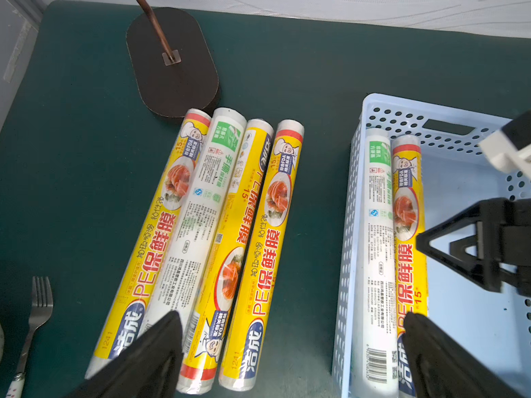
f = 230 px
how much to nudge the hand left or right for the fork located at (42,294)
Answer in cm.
left by 30.4cm

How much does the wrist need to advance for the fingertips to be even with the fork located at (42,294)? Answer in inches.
5.2in

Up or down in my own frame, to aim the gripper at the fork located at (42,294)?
down

